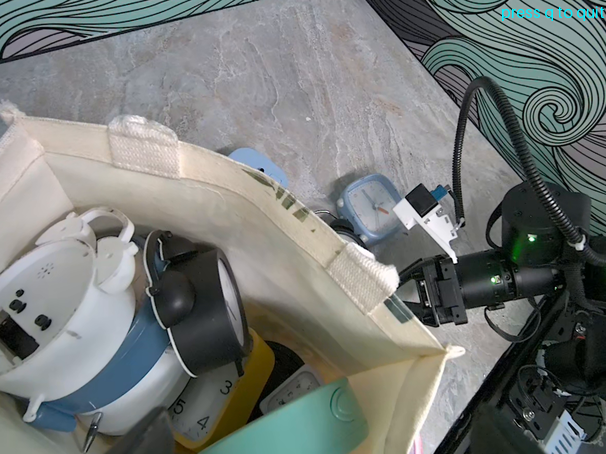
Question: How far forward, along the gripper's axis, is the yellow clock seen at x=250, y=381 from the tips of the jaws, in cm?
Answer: 15.1

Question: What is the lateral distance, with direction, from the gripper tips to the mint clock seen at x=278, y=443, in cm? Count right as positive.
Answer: -2.6

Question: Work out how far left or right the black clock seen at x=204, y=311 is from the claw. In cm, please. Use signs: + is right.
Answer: -8.3

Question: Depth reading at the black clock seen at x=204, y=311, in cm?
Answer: 24.4

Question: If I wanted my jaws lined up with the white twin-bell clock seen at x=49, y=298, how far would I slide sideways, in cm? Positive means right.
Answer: -16.5

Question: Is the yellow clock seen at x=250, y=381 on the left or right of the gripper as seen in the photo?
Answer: left

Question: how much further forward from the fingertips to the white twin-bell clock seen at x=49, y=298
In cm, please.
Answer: 10.4

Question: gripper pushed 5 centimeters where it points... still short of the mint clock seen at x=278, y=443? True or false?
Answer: True

